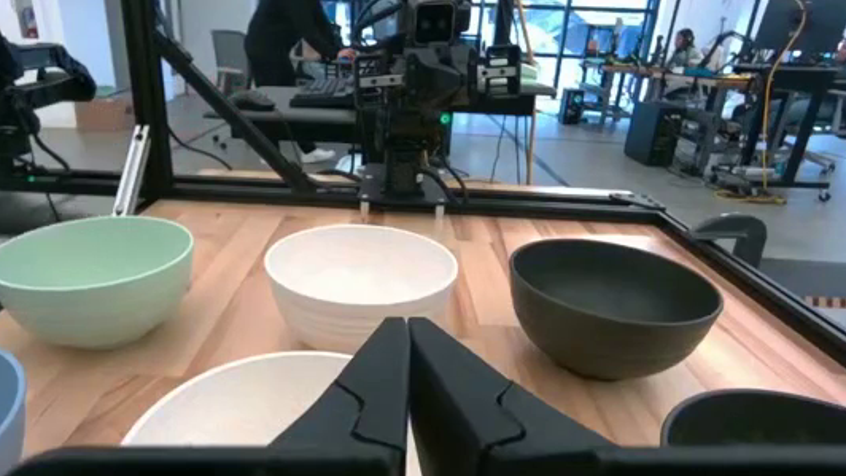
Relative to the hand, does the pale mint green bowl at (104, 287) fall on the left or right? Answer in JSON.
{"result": "left"}
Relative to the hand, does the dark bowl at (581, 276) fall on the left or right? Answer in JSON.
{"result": "right"}
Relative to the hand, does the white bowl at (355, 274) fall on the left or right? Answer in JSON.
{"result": "left"}
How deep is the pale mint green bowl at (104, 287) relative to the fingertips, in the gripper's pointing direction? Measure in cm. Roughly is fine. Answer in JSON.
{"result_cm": 22}
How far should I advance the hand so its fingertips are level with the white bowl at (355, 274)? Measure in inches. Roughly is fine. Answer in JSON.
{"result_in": 13}
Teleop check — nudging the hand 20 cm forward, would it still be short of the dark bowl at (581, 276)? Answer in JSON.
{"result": true}
